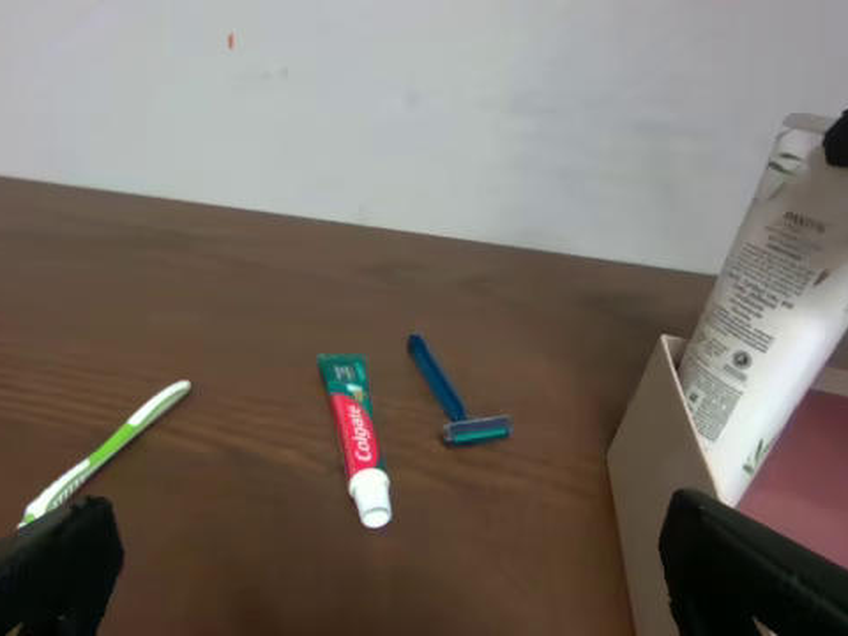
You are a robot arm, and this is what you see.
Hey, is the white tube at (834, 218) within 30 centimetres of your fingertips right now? Yes
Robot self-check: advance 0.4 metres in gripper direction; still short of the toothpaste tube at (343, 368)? No
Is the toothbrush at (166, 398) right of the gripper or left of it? Left
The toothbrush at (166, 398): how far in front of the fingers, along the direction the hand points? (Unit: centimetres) 22.2 centimetres
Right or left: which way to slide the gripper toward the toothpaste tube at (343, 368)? Left
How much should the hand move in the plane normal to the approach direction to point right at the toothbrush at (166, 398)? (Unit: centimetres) 12.9 centimetres to the left; 12.5 centimetres down
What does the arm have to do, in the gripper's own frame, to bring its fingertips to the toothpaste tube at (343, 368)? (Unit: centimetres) 2.3 centimetres to the left; 12.8 centimetres down; 26.4 centimetres forward
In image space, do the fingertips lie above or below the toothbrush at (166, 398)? Below
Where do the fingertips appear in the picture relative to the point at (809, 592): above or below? Above
